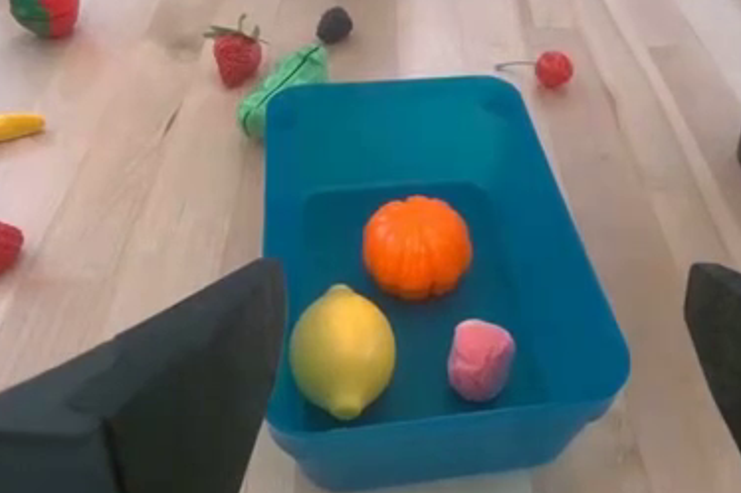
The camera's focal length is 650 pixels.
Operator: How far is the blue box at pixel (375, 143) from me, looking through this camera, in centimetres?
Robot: 35.5
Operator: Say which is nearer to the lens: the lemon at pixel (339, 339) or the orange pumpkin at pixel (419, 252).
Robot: lemon
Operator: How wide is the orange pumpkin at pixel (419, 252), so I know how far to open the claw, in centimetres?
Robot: 4.9
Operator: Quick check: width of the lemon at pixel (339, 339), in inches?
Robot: 1.7
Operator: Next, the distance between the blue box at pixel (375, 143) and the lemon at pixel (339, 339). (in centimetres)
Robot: 13.4
